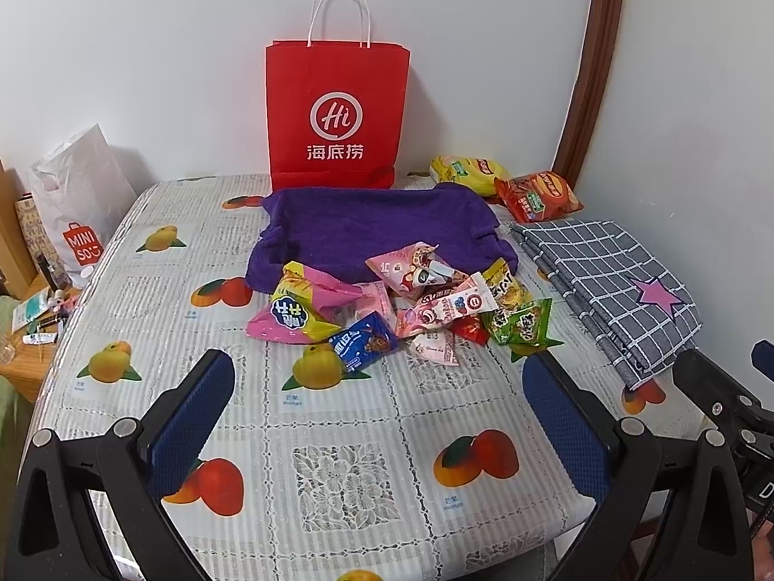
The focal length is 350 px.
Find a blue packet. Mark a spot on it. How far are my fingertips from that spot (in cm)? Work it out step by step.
Where the fingertips would meet: at (378, 344), depth ≈ 13.1 cm
Blue packet: at (368, 339), depth ≈ 34.6 cm
Forward = object depth − fingertip depth = 34.6 − 13.1 = 21.5 cm
Right of the fingertips ≈ -1.1 cm
Down from the fingertips ≈ 5.2 cm
Distance = √(forward² + right² + down²) = √(21.5² + (-1.1)² + 5.2²) = 22.1 cm
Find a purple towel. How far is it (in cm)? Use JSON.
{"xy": [330, 230], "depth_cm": 52.4}
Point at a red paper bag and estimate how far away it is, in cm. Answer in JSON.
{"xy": [333, 95], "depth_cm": 50.1}
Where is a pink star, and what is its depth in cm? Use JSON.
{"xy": [653, 291], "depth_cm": 43.2}
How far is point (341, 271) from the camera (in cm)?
40.9
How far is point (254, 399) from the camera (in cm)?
29.0
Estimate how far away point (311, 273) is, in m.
0.380
